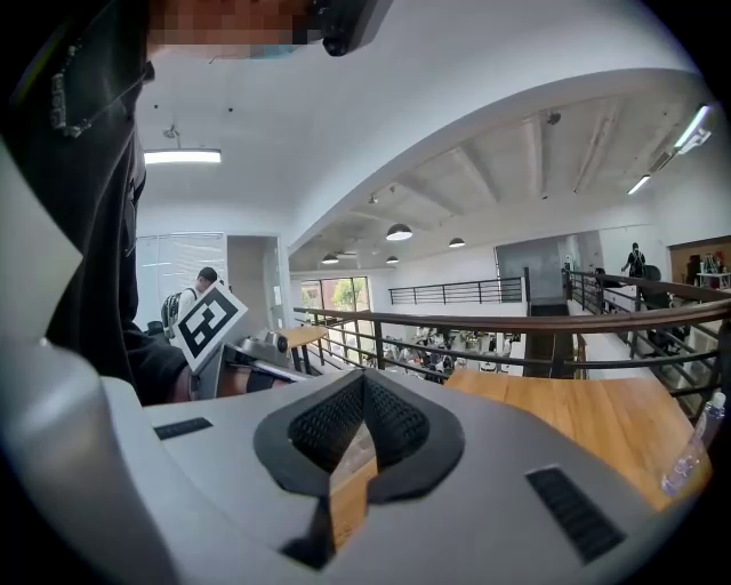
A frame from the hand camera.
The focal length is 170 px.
What distance is the surface at (322, 218) from the camera at?
a: 3.8 m
b: 2.0 m
c: 1.1 m
d: 7.3 m
b
depth of the railing at (490, 322)
a: 0.8 m
b: 1.5 m
a
Depth estimate for the surface at (497, 178), please.
a: 1.6 m
b: 3.3 m
b
What distance is the surface at (463, 273) from the camera at?
a: 2.5 m
b: 3.8 m
c: 5.8 m
d: 8.9 m
c
Say how much deeper the surface at (511, 183) sits than the surface at (468, 161).
a: 0.4 m
b: 0.1 m
c: 0.2 m
a
closer to camera: the surface at (364, 171) or the surface at (426, 135)?
a: the surface at (426, 135)
b: the surface at (364, 171)
a
